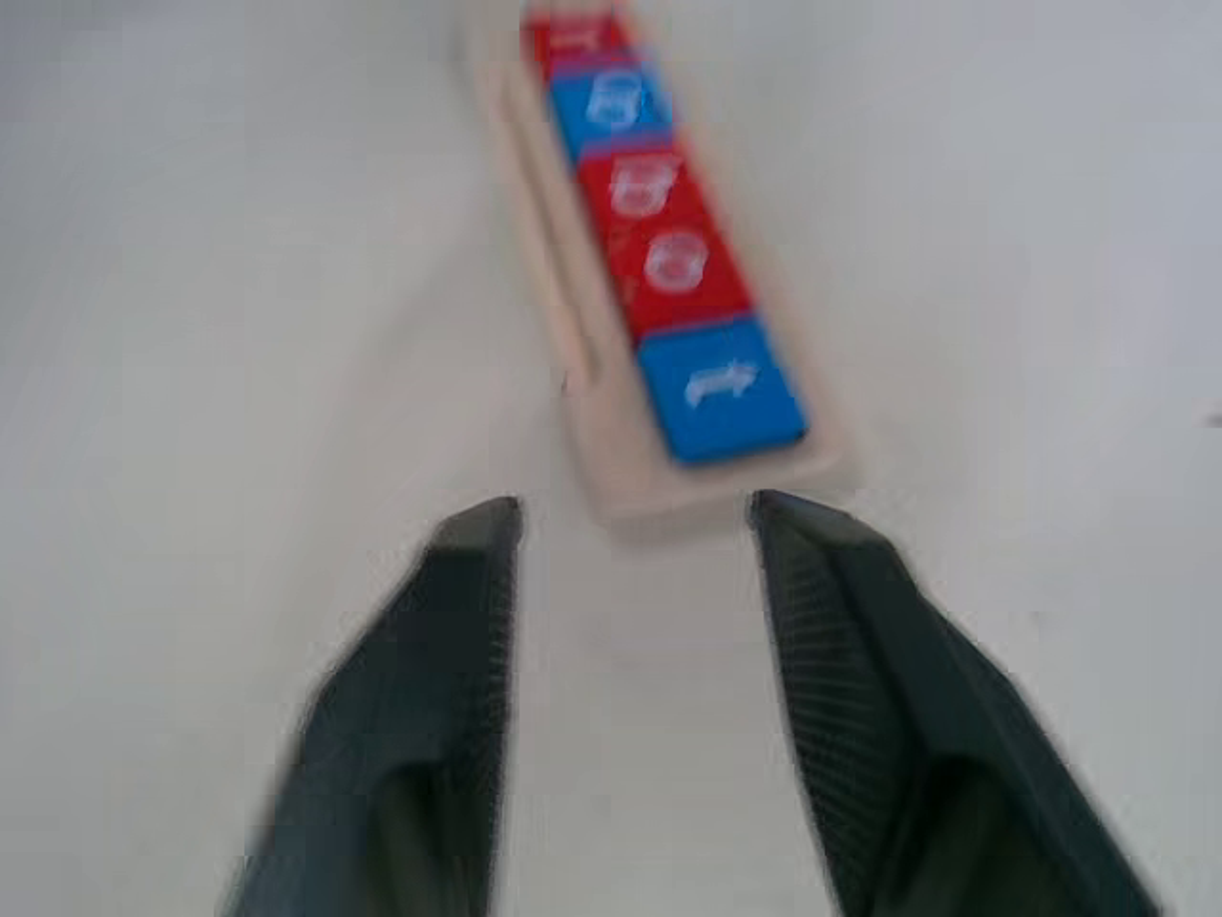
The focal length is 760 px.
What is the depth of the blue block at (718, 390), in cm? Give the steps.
Physical span ≈ 2.9 cm
Edge pixels: (655, 411), (780, 370)
Apparent span = √((780 − 655)² + (411 − 370)²) = 132 px
Depth = focal length × physical span ÷ apparent span = 760 × 2.9 ÷ 132 = 16.7 cm
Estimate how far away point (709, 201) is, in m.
0.18
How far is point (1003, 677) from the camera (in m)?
0.07
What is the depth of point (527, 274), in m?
0.19
